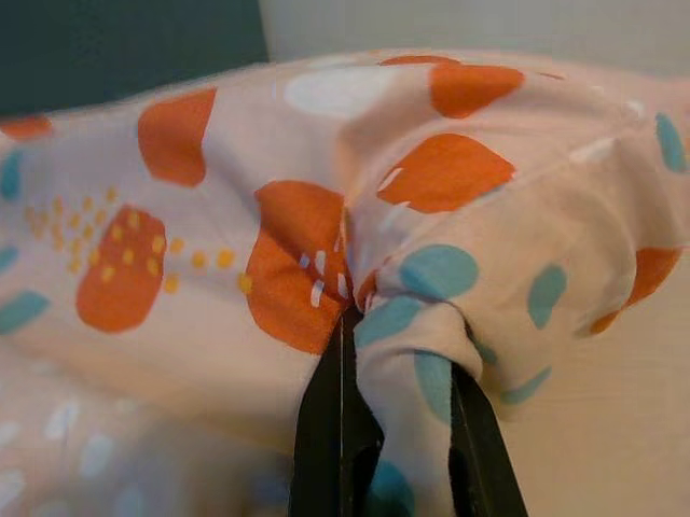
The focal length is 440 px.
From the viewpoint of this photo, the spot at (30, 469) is 10 cm away.
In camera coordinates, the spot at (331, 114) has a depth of 11 cm.
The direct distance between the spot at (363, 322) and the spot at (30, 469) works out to 8 cm.
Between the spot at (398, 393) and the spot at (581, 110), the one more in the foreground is the spot at (398, 393).
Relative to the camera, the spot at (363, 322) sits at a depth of 8 cm.
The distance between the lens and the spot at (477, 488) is 6 cm.
